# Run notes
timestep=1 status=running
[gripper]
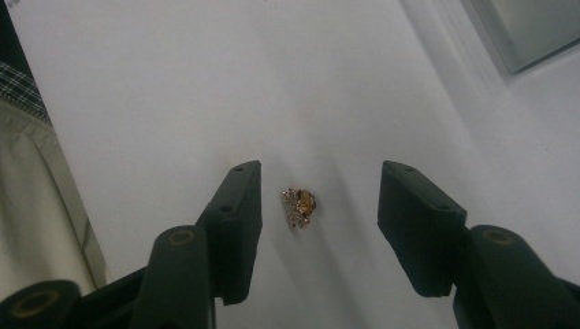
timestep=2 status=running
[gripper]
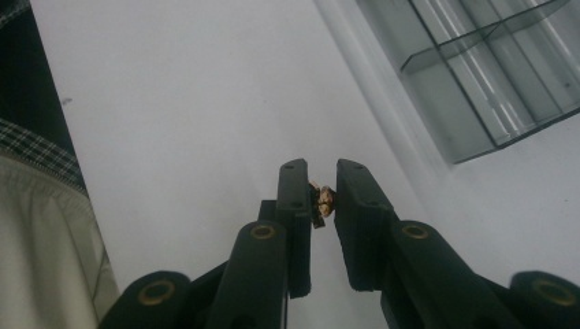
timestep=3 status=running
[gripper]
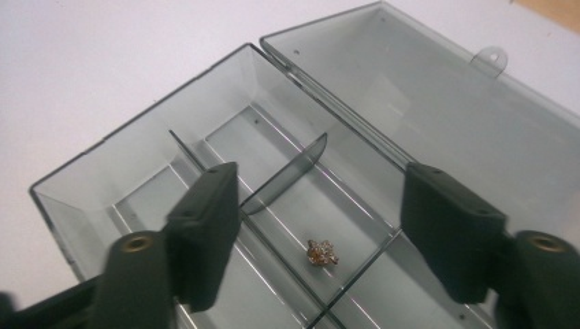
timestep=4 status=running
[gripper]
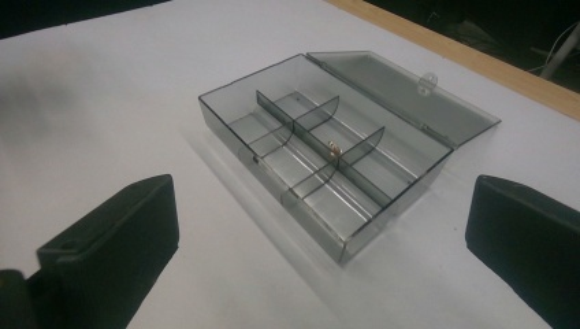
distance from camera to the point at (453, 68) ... 15.1 inches
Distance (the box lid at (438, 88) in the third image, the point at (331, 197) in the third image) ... 4.2 inches
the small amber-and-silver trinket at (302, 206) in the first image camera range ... 4.9 inches
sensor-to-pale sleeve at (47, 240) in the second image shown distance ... 7.0 inches
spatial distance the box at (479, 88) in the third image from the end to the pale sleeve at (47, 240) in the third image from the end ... 11.0 inches
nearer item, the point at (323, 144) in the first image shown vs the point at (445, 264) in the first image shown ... The point at (445, 264) in the first image shown
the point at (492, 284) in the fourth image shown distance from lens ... 8.1 inches
